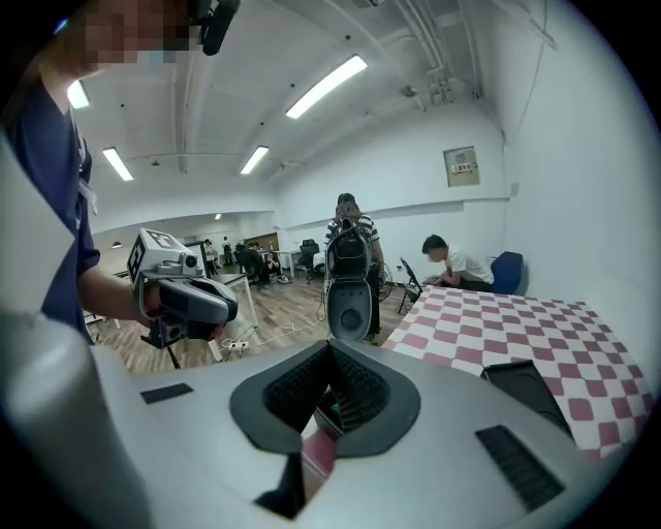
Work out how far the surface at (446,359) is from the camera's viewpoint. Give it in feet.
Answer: 1.1 feet.
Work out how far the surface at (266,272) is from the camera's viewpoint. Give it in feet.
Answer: 12.9 feet.
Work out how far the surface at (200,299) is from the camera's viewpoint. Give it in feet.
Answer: 0.4 feet.
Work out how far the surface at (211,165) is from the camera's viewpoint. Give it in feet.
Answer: 9.9 feet.
